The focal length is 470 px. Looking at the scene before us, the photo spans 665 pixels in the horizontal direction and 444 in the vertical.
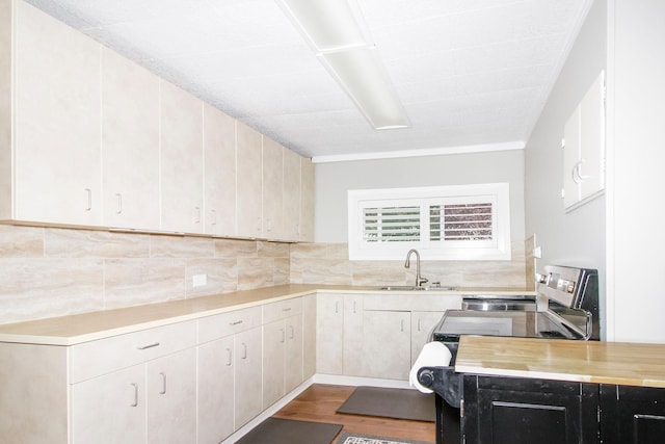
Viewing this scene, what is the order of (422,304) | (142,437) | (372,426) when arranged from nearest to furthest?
(142,437) < (372,426) < (422,304)

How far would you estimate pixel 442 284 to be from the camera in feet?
15.3

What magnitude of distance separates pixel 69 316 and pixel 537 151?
10.8 ft

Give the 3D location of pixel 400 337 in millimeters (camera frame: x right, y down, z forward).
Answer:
(604, 1024, 4176)

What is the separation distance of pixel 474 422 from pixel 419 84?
2153mm

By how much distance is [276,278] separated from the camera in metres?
4.84

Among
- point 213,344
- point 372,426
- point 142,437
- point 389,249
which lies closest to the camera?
point 142,437

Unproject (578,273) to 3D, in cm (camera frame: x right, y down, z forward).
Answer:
(96, 20, 183)

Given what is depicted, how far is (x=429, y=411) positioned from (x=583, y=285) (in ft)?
7.20

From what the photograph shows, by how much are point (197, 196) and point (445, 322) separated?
1716mm

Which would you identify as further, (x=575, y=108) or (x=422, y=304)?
(x=422, y=304)

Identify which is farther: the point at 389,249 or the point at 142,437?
the point at 389,249

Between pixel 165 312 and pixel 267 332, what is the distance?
989 mm

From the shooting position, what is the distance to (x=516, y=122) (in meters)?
3.81

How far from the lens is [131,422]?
2.12 meters

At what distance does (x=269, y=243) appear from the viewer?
4727mm

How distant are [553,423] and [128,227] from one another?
2073mm

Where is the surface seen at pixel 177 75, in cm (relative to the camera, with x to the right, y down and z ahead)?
(-92, -87, 279)

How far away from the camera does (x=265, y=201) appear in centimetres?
396

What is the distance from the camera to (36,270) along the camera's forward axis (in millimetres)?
2318

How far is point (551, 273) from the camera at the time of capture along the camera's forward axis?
2373 mm

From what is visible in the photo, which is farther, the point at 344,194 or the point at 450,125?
the point at 344,194

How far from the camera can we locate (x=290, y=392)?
3859 millimetres
